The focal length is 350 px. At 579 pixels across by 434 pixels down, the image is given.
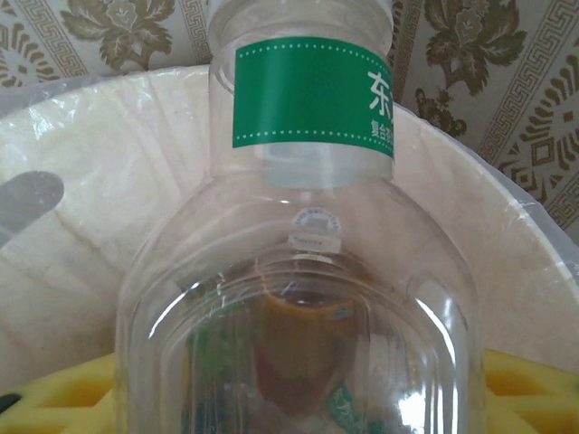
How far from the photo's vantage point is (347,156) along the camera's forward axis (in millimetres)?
82

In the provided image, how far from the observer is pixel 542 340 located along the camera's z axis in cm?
10.2

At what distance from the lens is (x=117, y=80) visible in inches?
6.73

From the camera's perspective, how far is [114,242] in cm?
23.4

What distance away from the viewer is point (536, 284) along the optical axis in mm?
105

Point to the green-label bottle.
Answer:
[308,272]

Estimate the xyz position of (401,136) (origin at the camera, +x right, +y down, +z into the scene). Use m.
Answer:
(0.045, -0.033, 0.147)

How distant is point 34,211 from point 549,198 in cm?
27.8

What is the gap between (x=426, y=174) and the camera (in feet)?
0.469

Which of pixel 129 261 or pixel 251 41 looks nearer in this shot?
pixel 251 41

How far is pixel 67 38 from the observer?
0.219 metres

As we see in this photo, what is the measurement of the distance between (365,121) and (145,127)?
0.147 m

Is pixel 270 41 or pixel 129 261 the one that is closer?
pixel 270 41

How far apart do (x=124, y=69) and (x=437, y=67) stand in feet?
0.696

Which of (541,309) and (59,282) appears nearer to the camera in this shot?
(541,309)

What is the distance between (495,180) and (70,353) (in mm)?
269

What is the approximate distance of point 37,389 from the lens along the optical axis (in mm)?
65

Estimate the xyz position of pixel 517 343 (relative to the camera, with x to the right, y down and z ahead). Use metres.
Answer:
(0.073, 0.041, 0.113)

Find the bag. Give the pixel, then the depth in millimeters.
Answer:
(32, 99), 161 millimeters
